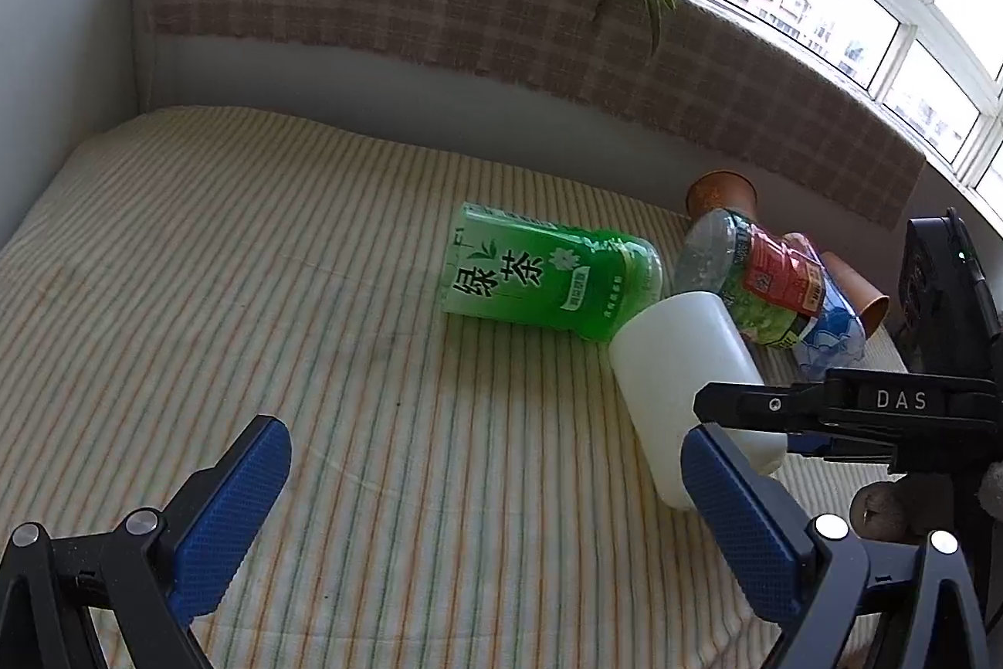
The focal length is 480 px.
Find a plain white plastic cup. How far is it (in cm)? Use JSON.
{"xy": [682, 342], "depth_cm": 21.5}
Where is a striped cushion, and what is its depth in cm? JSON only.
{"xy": [469, 579], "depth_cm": 17.2}
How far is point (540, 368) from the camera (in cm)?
26.2
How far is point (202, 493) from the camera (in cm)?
7.2
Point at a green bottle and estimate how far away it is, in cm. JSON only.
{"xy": [516, 269], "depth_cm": 23.8}
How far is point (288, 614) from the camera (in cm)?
14.1
